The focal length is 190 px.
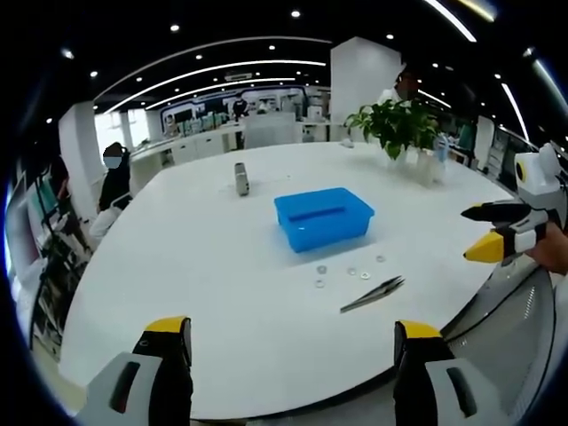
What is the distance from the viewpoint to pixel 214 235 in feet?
1.227

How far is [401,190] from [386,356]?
0.525m

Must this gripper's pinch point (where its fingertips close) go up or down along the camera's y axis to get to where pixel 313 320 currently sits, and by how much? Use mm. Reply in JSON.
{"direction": "down", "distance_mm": 60}

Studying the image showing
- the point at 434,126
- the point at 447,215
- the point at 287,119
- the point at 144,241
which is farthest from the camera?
the point at 287,119

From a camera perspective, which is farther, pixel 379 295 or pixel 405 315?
pixel 379 295

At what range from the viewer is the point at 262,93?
157.99 inches

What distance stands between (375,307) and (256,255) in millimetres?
216

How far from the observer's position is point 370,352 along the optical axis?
0.181 meters

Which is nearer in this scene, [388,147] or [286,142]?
[388,147]

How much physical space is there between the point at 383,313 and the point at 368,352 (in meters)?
0.064

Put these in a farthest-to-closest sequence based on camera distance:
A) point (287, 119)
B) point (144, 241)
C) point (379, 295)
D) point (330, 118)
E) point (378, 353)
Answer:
point (330, 118) > point (287, 119) > point (144, 241) > point (379, 295) > point (378, 353)

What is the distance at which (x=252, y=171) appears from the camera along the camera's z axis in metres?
0.674

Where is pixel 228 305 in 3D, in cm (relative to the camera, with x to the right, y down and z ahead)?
(-9.5, 10.9, 24.4)

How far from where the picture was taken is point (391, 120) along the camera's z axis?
54.3cm

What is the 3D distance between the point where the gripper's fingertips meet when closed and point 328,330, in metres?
0.125

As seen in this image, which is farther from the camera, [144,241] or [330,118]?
[330,118]

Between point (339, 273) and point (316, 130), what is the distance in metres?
3.785

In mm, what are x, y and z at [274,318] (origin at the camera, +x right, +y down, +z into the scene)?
(-26, 117, 230)

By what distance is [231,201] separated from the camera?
0.492 metres

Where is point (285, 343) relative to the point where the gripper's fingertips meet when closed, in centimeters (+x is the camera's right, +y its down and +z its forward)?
(-1.5, 8.1, 8.4)

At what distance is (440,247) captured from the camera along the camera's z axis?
319 millimetres

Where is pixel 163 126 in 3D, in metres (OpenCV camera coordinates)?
(-3.815, -3.039, 3.834)

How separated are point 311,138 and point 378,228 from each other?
3614mm

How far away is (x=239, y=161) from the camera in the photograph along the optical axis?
2.636ft

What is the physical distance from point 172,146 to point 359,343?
287.3 cm

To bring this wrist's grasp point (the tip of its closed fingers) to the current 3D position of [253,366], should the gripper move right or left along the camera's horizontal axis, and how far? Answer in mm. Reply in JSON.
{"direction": "left", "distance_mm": 52}

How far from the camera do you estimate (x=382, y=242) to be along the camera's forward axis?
341mm
